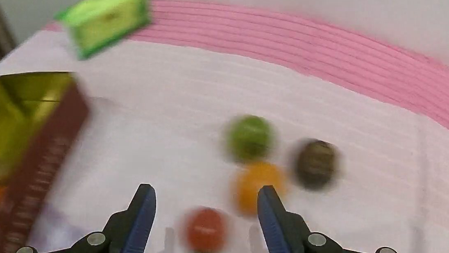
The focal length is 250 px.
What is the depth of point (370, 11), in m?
0.293
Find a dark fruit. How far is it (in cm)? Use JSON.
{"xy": [316, 163], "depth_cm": 17.2}
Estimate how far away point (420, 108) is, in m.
0.219
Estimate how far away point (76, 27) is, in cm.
30.1
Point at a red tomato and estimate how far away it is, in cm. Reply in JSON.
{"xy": [205, 229], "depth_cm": 14.6}
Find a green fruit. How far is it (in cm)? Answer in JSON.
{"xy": [250, 137], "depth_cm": 18.4}
